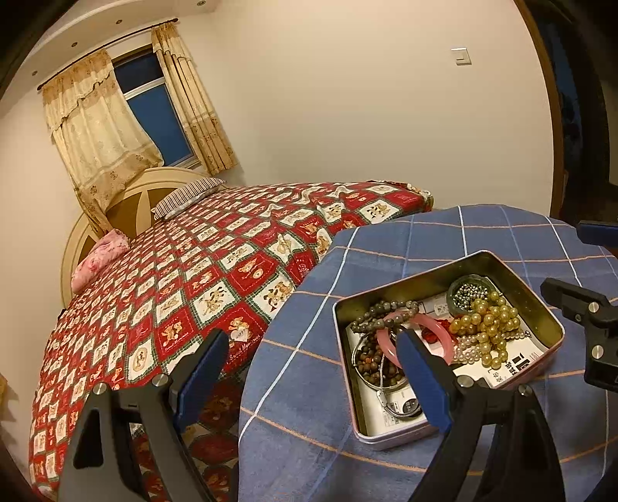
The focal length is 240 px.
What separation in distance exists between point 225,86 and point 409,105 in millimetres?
1929

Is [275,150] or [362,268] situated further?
[275,150]

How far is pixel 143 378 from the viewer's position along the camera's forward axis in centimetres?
29.3

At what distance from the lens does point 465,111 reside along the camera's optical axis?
2.794 ft

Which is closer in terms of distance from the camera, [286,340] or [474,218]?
[286,340]

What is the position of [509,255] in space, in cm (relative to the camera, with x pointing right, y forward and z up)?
(28.8, 25.7, 1.5)

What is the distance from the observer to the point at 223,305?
0.385 meters

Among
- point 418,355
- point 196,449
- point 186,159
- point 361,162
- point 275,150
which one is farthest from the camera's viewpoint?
point 275,150

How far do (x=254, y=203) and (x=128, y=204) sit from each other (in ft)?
4.944

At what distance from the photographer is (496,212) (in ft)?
1.101

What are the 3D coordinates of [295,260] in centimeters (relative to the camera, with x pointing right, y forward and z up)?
(-2.9, 42.7, 1.0)

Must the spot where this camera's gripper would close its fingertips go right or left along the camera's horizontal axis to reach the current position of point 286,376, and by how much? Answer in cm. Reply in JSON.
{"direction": "left", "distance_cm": 2.6}

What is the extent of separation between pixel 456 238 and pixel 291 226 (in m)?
0.355

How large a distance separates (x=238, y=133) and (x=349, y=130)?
1.236 metres

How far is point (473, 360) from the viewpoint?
0.575 feet

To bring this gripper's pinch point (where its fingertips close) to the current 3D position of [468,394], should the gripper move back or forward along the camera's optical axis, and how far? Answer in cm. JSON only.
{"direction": "back", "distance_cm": 6.9}

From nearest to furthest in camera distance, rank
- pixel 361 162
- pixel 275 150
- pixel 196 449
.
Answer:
pixel 196 449 < pixel 361 162 < pixel 275 150

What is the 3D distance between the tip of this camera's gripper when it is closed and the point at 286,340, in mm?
160

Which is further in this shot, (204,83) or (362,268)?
(204,83)

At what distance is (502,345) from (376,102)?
1.532 metres

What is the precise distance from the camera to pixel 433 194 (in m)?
1.342

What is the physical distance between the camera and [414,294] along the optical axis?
0.837ft

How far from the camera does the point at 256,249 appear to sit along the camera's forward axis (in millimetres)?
505

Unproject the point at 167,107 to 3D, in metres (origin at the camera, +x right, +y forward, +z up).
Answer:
(-1.366, 1.570, 1.504)

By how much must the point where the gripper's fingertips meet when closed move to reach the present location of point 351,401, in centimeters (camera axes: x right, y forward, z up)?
(3.0, 2.4, -6.6)

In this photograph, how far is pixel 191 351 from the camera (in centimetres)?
32.4

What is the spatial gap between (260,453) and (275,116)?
7.698 ft
